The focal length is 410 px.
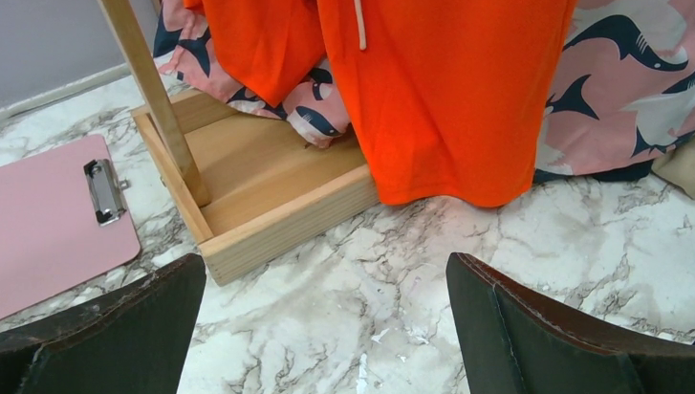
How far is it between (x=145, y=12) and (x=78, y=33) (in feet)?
0.314

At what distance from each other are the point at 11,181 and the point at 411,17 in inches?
18.79

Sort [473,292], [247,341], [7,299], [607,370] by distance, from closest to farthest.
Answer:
[607,370], [473,292], [247,341], [7,299]

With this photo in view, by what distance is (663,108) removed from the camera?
1.277ft

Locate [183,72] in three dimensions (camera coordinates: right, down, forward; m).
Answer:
(-0.196, -0.149, 0.497)

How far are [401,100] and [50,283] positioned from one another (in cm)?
37.9

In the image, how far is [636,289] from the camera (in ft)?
1.241

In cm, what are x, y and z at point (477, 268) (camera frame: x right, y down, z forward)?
(3.9, 2.1, 12.4)

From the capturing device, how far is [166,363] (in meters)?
0.114

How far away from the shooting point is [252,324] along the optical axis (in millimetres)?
360

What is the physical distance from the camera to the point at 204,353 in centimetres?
34.4

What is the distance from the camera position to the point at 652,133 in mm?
408

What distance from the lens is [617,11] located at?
1.103 ft

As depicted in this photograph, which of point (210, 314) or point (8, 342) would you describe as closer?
point (8, 342)

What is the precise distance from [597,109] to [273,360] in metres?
0.387

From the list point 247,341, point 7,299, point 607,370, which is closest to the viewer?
point 607,370

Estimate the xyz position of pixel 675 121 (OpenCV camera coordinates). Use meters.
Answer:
(0.318, -0.073, 0.399)

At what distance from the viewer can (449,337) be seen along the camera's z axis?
0.351 meters

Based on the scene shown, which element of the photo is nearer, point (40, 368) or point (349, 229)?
point (40, 368)

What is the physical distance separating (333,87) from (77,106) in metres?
0.367

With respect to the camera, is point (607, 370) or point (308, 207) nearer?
point (607, 370)

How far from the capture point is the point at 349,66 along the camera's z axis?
0.394m

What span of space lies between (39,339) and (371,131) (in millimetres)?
359
